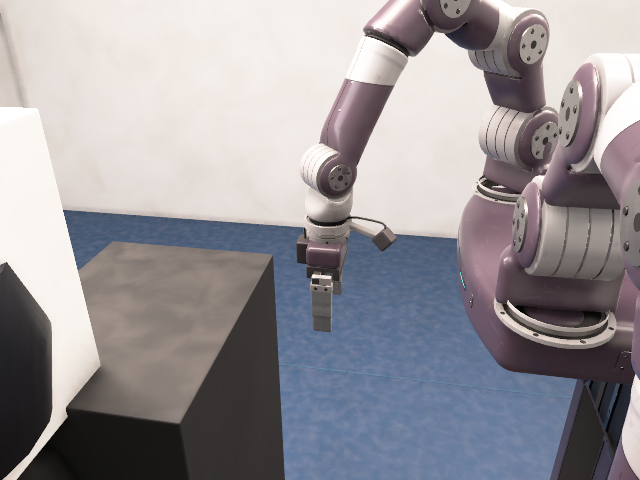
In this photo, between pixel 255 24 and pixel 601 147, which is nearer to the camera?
pixel 601 147

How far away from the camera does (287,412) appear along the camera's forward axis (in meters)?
2.091

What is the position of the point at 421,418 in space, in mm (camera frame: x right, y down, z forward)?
(393, 692, 2058)

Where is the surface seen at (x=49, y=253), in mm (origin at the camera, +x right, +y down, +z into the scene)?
(-185, 9, 363)

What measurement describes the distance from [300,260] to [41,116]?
11.375 ft

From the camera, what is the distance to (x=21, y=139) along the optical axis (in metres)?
0.329

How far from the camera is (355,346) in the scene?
96.70 inches

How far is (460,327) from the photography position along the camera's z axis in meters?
2.582

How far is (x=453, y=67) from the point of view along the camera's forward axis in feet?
9.792

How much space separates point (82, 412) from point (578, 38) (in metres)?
3.106

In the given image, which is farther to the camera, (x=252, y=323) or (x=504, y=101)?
(x=504, y=101)

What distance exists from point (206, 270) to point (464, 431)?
1.717 m

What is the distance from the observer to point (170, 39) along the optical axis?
3.203 metres

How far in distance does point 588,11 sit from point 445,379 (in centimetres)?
203.1

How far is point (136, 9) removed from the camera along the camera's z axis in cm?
316.0

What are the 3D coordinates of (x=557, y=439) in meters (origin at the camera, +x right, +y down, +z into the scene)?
(0.877, 0.737, 1.961)

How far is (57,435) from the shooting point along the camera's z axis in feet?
1.342

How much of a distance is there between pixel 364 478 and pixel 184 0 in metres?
2.717

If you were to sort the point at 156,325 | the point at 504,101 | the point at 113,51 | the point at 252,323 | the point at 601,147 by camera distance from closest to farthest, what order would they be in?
the point at 601,147 → the point at 156,325 → the point at 252,323 → the point at 504,101 → the point at 113,51

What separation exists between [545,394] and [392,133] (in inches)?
67.67

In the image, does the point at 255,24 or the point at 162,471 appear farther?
the point at 255,24

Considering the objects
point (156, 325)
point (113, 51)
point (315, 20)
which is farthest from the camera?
point (113, 51)

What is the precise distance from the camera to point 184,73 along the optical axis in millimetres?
3281
